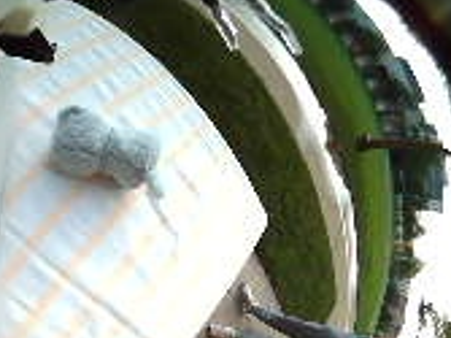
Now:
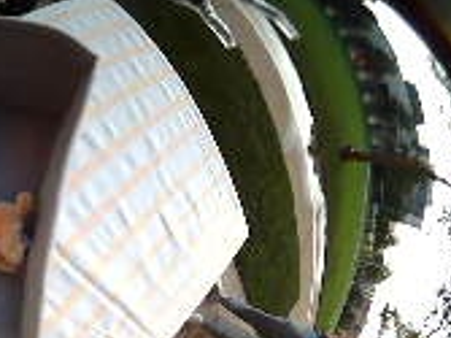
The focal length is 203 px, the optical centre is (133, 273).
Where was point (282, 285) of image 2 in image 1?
[316, 288]
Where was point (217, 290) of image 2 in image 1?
[246, 299]
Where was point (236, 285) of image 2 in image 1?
[267, 291]
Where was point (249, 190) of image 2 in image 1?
[270, 191]
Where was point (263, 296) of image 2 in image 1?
[297, 301]
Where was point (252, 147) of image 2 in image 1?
[266, 144]
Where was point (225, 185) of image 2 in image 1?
[229, 163]
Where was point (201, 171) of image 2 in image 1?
[195, 147]
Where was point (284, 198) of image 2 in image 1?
[308, 197]
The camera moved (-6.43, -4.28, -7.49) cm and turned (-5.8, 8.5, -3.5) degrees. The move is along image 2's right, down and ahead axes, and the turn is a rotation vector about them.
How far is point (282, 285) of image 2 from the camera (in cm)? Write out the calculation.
Match in image 1: (316, 288)
Lens distortion: too large to triangulate
Depth by eye ≈ 250.8 cm
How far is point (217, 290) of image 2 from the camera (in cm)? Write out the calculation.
Match in image 1: (246, 299)
Lens distortion: too large to triangulate
Depth by eye ≈ 171.7 cm
